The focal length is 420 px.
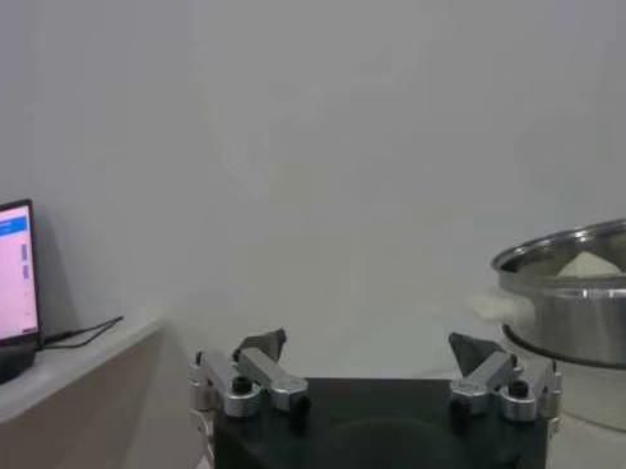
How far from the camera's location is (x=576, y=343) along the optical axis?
12.17 inches

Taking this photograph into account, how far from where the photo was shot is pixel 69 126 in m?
0.78

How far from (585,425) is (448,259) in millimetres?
394

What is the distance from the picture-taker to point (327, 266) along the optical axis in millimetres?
731

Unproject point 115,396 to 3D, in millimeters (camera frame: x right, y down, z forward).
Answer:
(-359, 297, 799)

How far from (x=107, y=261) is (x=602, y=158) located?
875mm

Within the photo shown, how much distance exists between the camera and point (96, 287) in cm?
78.9

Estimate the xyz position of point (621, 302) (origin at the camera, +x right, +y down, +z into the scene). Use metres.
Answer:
(0.220, 0.049, 0.277)

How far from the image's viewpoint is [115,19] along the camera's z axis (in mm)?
751

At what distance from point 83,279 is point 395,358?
1.893 feet

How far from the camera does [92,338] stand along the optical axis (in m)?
0.69

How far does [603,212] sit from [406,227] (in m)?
0.33

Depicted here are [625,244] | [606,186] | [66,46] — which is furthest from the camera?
[66,46]

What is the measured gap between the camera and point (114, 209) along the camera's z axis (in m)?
0.78

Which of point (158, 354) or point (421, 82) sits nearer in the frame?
point (421, 82)

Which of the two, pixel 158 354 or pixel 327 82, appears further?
pixel 158 354

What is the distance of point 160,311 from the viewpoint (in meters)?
0.78

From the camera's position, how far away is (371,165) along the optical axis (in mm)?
708

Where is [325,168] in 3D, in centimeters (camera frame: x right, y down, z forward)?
(2.3, -11.2, 72.0)

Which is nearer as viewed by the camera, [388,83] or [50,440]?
[388,83]

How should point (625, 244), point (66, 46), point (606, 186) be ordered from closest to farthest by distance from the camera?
point (625, 244), point (606, 186), point (66, 46)

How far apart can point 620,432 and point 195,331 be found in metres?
0.65

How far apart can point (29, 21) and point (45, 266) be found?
0.43m
